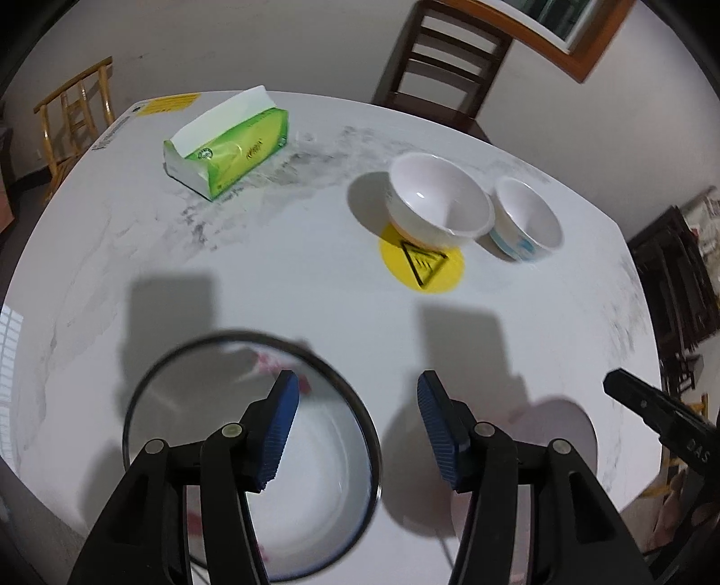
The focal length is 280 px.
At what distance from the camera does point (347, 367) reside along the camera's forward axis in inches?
8.89

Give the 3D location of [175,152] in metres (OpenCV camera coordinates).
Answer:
(-0.188, -0.158, 0.205)

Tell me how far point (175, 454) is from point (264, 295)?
18.3 cm

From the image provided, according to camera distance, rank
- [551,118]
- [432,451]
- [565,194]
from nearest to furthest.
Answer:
[432,451] < [565,194] < [551,118]

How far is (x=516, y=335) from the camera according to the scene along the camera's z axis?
276 millimetres

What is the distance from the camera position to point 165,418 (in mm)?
156

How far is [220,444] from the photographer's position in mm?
66

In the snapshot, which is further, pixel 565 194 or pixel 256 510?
pixel 565 194

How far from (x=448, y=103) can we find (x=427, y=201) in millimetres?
856

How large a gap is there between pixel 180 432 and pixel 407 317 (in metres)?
0.222

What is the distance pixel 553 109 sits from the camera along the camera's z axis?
0.716 meters

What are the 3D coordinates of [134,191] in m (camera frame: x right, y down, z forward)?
(-0.291, -0.149, 0.247)

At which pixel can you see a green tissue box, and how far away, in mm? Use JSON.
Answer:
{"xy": [227, 146], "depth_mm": 230}

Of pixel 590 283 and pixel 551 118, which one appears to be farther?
pixel 551 118

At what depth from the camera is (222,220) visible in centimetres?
25.5

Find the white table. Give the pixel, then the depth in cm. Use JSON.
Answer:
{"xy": [314, 315], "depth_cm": 23.8}

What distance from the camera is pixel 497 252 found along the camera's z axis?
31.9cm

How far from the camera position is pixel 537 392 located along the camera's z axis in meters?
0.254

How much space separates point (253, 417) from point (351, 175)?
1.011ft
